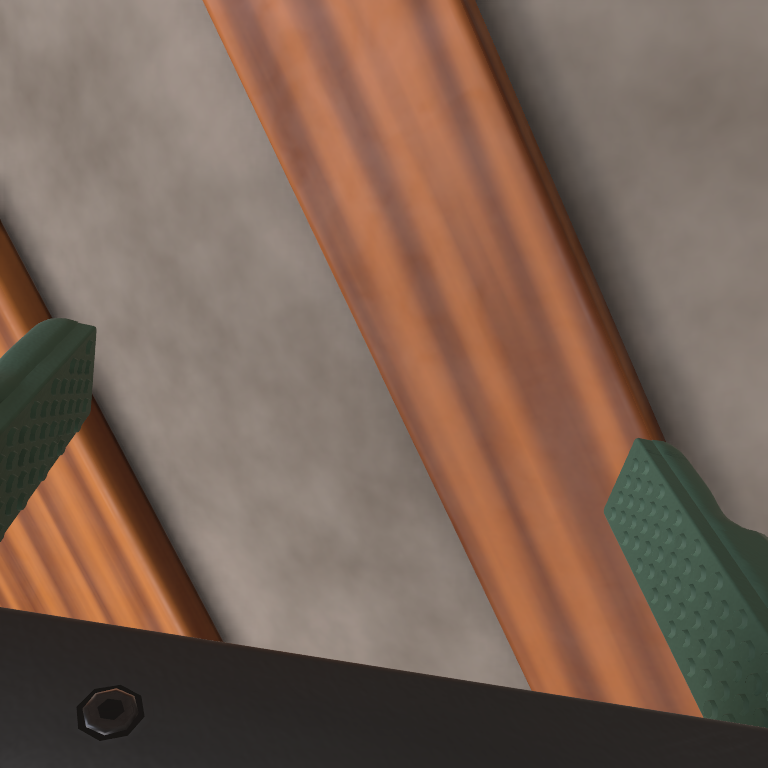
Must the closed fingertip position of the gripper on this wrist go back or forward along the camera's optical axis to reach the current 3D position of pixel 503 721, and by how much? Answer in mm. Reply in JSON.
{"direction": "back", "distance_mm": 90}

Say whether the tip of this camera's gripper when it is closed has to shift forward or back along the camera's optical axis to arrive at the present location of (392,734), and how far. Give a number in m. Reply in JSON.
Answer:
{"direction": "back", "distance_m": 0.094}

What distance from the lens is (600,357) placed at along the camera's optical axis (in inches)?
14.28

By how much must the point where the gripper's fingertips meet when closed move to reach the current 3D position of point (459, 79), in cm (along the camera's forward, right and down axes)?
(19.8, 3.9, -15.4)

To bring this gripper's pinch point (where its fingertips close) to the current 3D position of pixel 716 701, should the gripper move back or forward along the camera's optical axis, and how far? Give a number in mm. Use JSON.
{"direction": "back", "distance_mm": 40}

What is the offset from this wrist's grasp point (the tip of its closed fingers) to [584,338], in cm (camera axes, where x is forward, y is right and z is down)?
(21.1, 10.3, -3.1)

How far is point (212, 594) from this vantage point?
60.0 centimetres

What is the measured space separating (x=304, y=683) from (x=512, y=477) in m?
0.355

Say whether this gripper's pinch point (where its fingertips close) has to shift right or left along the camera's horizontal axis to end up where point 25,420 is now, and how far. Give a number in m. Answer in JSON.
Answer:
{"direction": "left", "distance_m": 0.052}

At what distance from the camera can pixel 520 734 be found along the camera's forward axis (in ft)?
0.203

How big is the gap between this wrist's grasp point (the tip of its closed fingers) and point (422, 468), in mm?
320

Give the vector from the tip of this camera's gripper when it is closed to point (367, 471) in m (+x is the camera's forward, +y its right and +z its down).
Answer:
(0.336, -0.008, 0.050)

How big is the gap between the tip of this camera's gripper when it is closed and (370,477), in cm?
34.1

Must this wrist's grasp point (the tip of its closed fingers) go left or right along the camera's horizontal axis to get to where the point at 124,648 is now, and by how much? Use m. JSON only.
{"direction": "left", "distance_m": 0.018}

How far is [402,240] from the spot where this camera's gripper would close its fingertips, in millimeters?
253

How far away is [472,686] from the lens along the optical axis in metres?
0.065

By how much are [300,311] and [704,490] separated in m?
0.358

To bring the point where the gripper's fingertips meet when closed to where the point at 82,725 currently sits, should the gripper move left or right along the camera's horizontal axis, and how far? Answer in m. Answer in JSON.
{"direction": "left", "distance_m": 0.019}

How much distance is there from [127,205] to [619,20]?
13.20 inches

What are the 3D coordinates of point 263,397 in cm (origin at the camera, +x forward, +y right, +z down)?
(50.8, -8.3, 0.9)
